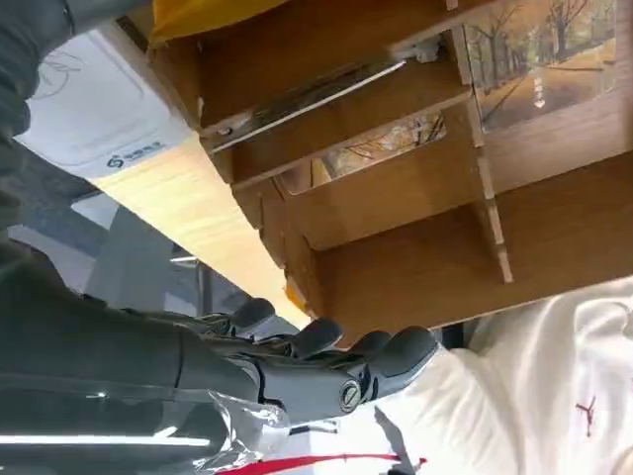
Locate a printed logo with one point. [116, 161]
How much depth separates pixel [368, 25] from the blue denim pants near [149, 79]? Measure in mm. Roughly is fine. Not in view.
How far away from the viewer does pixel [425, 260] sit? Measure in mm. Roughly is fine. 247 mm.
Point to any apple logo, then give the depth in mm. Apple logo not visible.
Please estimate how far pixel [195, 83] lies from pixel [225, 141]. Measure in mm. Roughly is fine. 28 mm.
